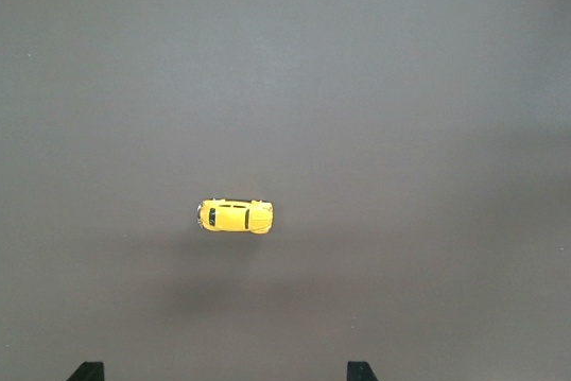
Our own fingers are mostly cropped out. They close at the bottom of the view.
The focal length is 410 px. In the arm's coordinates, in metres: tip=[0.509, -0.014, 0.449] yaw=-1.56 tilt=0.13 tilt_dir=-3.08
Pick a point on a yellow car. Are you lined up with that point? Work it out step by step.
Yellow car: pixel (218, 213)
Going straight down, the gripper lands at: (243, 188)
Gap right in the image ~ -0.036 m
Gap up in the image ~ -0.031 m
Image right, in the arm's axes = (cos(yaw), sin(yaw)) = (cos(-1.56), sin(-1.56)) = (0.011, -1.000)
Image up, in the arm's axes = (-sin(yaw), cos(yaw)) = (1.000, 0.011)
Move = gap right * image right + gap up * image up = -0.036 * (0.011, -1.000) + (-0.031) * (1.000, 0.011) = (-0.031, 0.036) m
Target = tip + move = (0.509, -0.014) + (-0.031, 0.036) = (0.478, 0.022) m
Length of the move = sqrt((-0.031)**2 + 0.036**2) = 0.048 m
Lined up (within 0.02 m)? 0.048 >= 0.02, so no
